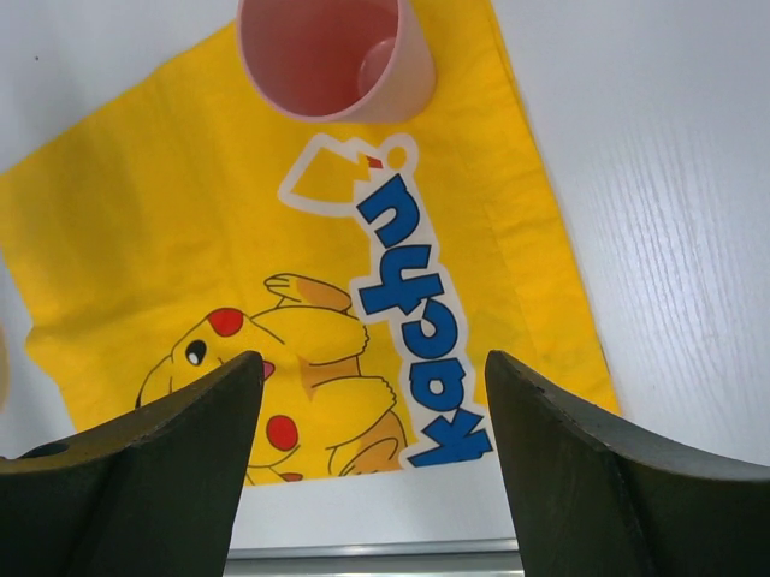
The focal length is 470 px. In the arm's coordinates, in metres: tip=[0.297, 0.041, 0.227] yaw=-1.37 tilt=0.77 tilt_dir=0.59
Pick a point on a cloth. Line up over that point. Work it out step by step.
Cloth: at (196, 227)
Going straight down, the gripper lands at: (473, 274)
Gap right in the image ≈ -0.243 m
Gap up in the image ≈ 0.028 m
Image right, in the arm's axes = (cos(yaw), sin(yaw)) = (cos(-1.37), sin(-1.37)) = (0.199, -0.980)
Image up, in the arm's axes = (-sin(yaw), cos(yaw)) = (0.980, 0.199)
Move = gap right × image right + gap up × image up = -0.243 × (0.199, -0.980) + 0.028 × (0.980, 0.199) = (-0.021, 0.244) m
New position = tip + move = (0.297, 0.041) + (-0.021, 0.244) = (0.276, 0.285) m
Distance to move = √((-0.021)² + 0.244²) = 0.245 m
Lined up to begin with (within 0.02 m)? 0.245 ≥ 0.02, so no
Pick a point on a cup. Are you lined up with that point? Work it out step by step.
Cup: at (327, 60)
Going straight down, the gripper lands at: (473, 274)
Gap right in the image ≈ -0.090 m
Gap up in the image ≈ 0.140 m
Image right, in the arm's axes = (cos(yaw), sin(yaw)) = (cos(-1.37), sin(-1.37)) = (0.199, -0.980)
Image up, in the arm's axes = (-sin(yaw), cos(yaw)) = (0.980, 0.199)
Move = gap right × image right + gap up × image up = -0.090 × (0.199, -0.980) + 0.140 × (0.980, 0.199) = (0.119, 0.116) m
New position = tip + move = (0.297, 0.041) + (0.119, 0.116) = (0.416, 0.157) m
Distance to move = √(0.119² + 0.116²) = 0.166 m
Lined up (within 0.02 m)? 0.166 ≥ 0.02, so no
